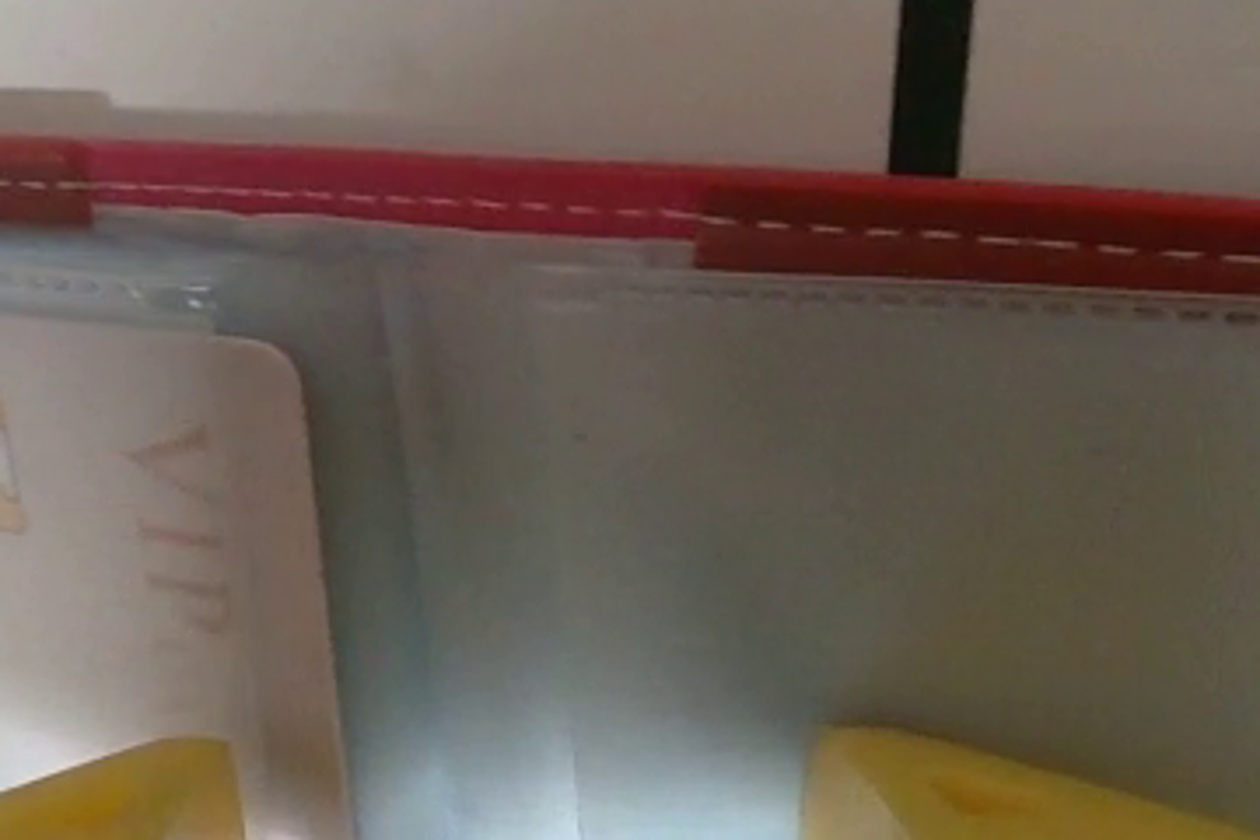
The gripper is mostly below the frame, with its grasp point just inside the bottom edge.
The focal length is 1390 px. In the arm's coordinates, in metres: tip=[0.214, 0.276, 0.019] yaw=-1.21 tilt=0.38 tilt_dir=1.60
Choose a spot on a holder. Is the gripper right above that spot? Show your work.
Holder: pixel (432, 187)
Spot straight below the gripper: (547, 769)
Error right in the picture ~ -0.008 m
Error up in the picture ~ 0.041 m
Picture right, in the arm's axes = (cos(yaw), sin(yaw)) = (cos(-1.21), sin(-1.21)) = (0.353, -0.936)
Picture up, in the arm's axes = (-sin(yaw), cos(yaw)) = (0.936, 0.353)
Move = error right * picture right + error up * picture up = -0.008 * (0.353, -0.936) + 0.041 * (0.936, 0.353) = (0.036, 0.022) m
Goal = tip + move = (0.214, 0.276) + (0.036, 0.022) = (0.250, 0.298) m
Distance to move = sqrt(0.036**2 + 0.022**2) = 0.042 m
Lined up (within 0.02 m)? 0.042 >= 0.02, so no
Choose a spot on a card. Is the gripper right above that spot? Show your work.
Card: pixel (47, 533)
Spot straight below the gripper: (547, 769)
Error right in the picture ~ -0.038 m
Error up in the picture ~ 0.013 m
Picture right, in the arm's axes = (cos(yaw), sin(yaw)) = (cos(-1.21), sin(-1.21)) = (0.353, -0.936)
Picture up, in the arm's axes = (-sin(yaw), cos(yaw)) = (0.936, 0.353)
Move = error right * picture right + error up * picture up = -0.038 * (0.353, -0.936) + 0.013 * (0.936, 0.353) = (-0.001, 0.040) m
Goal = tip + move = (0.214, 0.276) + (-0.001, 0.040) = (0.213, 0.316) m
Distance to move = sqrt((-0.001)**2 + 0.040**2) = 0.040 m
Lined up (within 0.02 m)? 0.040 >= 0.02, so no
